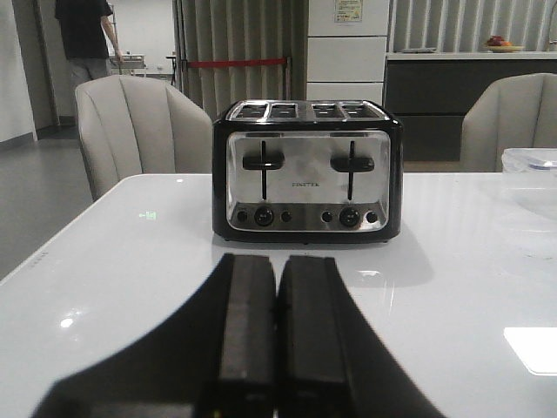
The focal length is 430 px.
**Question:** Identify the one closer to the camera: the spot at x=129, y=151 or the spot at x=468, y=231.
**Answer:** The spot at x=468, y=231 is closer.

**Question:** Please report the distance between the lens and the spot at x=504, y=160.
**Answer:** The camera is 30.8 inches from the spot at x=504, y=160.

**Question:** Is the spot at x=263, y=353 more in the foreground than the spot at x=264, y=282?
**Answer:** yes

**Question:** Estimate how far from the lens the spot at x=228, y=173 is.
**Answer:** Looks like 21.9 inches.

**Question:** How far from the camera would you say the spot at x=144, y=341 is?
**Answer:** It's 3.0 inches away.

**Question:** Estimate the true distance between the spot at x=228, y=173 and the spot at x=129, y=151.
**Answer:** About 40.9 inches, straight-line.

